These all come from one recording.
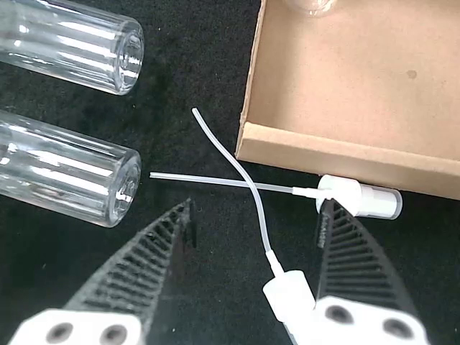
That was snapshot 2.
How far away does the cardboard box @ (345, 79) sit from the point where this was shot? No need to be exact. 21 cm
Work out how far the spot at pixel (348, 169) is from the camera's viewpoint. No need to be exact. 16 cm
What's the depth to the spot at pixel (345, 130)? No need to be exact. 20 cm
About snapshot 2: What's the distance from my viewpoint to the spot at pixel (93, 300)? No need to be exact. 8 cm
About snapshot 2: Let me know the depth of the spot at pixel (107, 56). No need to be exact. 17 cm
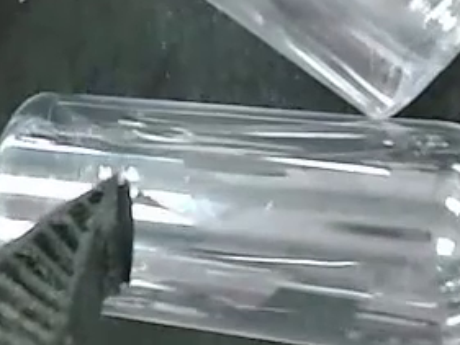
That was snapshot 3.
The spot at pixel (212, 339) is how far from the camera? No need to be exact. 18 cm
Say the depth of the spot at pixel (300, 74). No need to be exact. 15 cm
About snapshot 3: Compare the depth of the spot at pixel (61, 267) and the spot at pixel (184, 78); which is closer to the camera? the spot at pixel (61, 267)
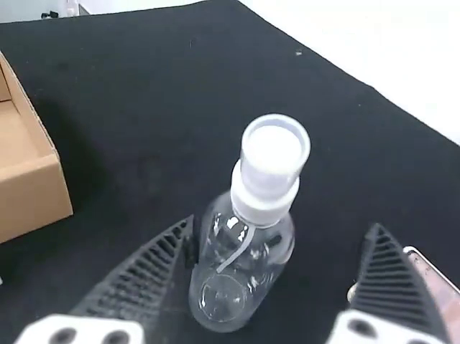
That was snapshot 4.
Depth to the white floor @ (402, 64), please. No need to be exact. 39 cm
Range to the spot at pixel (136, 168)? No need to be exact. 25 cm
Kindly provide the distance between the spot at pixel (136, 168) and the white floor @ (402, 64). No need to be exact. 34 cm
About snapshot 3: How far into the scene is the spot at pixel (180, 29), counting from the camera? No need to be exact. 16 cm
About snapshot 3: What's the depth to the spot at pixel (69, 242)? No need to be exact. 11 cm
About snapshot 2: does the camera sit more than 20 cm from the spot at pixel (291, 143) no
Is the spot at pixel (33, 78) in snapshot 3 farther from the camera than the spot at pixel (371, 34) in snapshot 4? no
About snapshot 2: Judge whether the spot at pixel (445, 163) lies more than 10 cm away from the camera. yes
